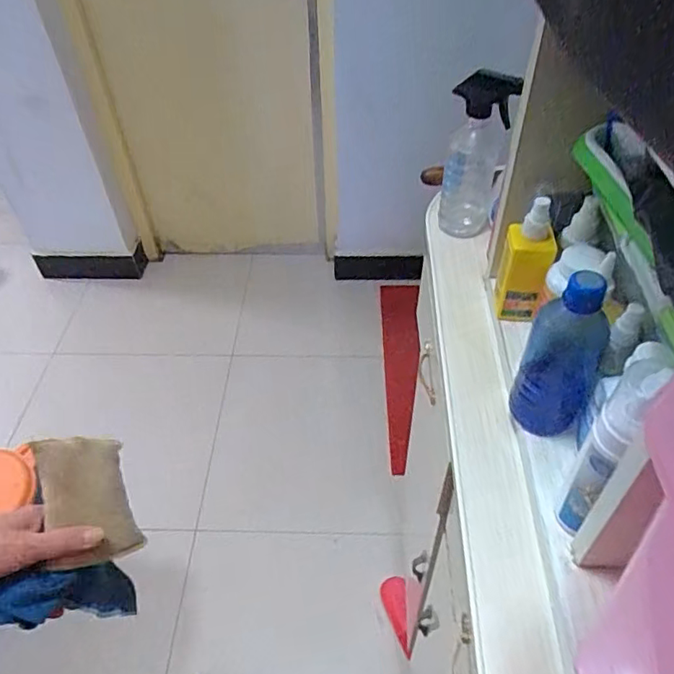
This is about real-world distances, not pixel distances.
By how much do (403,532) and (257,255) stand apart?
122.8cm

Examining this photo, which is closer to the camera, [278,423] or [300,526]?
[300,526]

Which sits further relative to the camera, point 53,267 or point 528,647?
point 53,267

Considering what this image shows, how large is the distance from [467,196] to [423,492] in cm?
90.2

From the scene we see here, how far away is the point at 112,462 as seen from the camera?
1.738 ft

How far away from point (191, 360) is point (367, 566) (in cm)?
91.3

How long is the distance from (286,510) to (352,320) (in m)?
0.869

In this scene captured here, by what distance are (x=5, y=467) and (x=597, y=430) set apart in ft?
4.162

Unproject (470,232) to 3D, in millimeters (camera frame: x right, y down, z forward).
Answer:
(191, -151, 808)

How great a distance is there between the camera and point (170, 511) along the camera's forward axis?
149.3 centimetres

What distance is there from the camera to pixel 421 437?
1550 millimetres

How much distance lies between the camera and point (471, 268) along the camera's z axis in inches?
30.77

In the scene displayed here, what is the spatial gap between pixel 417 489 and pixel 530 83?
1114 mm

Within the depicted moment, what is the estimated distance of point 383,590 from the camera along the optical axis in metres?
1.317

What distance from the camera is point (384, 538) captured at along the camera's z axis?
1409mm

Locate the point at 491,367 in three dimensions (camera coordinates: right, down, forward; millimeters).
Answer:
(182, 36, 660)

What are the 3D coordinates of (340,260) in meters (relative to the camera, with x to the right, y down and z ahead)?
(0.012, -0.285, 2.102)

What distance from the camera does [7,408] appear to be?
1794mm

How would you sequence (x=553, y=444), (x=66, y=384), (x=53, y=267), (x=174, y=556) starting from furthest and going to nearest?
(x=53, y=267) > (x=66, y=384) > (x=174, y=556) > (x=553, y=444)

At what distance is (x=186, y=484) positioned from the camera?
5.140 feet

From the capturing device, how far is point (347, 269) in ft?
6.921

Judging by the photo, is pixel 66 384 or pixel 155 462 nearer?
pixel 155 462

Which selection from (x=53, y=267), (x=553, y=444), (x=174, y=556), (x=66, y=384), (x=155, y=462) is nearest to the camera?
(x=553, y=444)
